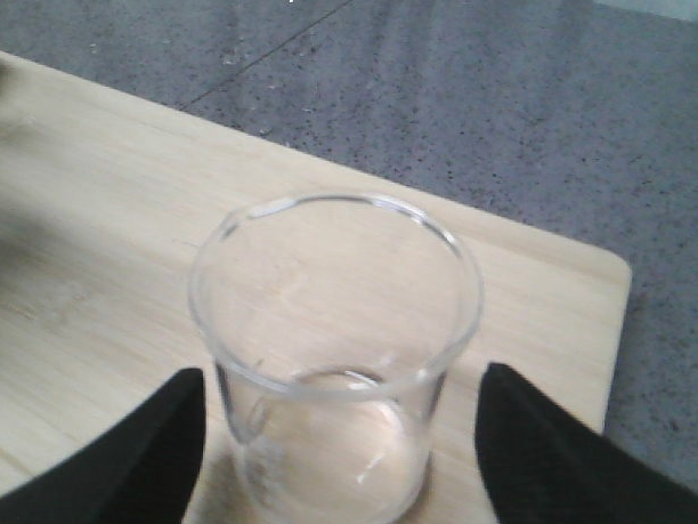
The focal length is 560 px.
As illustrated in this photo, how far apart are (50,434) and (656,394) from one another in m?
0.171

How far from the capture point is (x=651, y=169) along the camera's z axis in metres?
0.270

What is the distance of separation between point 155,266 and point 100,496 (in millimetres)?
118

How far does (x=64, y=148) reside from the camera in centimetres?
22.7

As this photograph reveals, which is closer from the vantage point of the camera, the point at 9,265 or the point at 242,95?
the point at 9,265

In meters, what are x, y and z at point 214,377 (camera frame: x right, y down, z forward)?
(-0.036, 0.031, 0.151)

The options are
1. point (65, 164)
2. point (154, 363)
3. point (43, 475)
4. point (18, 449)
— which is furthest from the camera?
point (65, 164)

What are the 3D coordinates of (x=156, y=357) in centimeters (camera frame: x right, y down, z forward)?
(-5.3, 2.6, 15.5)

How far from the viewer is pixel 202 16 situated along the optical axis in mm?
382

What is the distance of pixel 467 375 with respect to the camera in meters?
0.155

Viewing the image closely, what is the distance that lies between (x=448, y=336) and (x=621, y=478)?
0.091 meters

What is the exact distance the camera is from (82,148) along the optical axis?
8.97 inches

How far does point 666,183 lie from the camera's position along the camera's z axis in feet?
0.861

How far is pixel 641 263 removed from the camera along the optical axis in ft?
0.720

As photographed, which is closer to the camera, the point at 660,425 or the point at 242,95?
the point at 660,425

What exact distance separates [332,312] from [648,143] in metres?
0.212

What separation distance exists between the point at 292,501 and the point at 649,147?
0.254 m

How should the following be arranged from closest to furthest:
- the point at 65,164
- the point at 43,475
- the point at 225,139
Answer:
the point at 43,475, the point at 65,164, the point at 225,139

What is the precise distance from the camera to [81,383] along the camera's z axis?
0.148m

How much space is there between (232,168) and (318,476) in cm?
13.4

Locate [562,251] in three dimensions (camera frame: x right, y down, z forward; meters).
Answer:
(0.074, -0.004, 0.194)

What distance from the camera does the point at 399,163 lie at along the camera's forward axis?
264mm

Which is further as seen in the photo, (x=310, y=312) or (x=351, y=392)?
(x=310, y=312)
